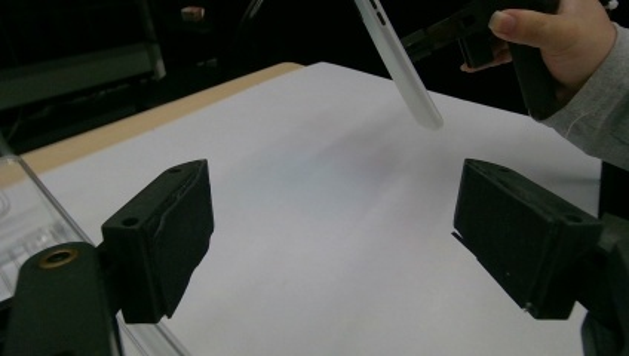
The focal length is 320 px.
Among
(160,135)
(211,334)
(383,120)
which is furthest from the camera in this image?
(383,120)

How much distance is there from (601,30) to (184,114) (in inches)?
19.32

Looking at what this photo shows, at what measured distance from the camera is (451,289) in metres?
0.255

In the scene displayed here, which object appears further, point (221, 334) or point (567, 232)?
point (221, 334)

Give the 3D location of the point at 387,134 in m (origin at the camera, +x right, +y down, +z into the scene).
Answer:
(0.106, -0.060, 0.448)

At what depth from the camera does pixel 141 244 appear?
67 mm

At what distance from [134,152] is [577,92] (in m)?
0.456

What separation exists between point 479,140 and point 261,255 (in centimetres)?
34.7

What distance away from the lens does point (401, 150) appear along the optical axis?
1.359 ft

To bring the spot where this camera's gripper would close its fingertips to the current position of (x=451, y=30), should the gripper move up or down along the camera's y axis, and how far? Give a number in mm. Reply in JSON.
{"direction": "up", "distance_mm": 133}

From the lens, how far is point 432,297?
0.818 feet

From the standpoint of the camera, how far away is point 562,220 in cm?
6.7

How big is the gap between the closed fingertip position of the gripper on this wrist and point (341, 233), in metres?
0.192

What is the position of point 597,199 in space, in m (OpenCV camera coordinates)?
(0.316, 0.025, 0.353)

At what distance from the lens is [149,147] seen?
1.308ft

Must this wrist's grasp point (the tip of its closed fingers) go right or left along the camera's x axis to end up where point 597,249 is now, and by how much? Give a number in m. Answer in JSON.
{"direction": "right", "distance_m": 0.050}

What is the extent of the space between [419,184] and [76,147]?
441mm

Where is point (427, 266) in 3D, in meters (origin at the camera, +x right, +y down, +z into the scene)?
(0.099, 0.076, 0.273)

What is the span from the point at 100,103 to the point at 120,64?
0.426m

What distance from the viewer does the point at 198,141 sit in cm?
41.3

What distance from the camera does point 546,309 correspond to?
0.073 meters

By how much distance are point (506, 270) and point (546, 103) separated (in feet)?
0.861

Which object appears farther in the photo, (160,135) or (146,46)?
(146,46)

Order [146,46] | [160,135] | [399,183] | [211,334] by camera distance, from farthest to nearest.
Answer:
[146,46] → [160,135] → [399,183] → [211,334]

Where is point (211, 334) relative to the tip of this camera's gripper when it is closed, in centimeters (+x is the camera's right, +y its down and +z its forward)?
(-8.0, 10.1, 10.6)

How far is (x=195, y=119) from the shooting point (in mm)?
460
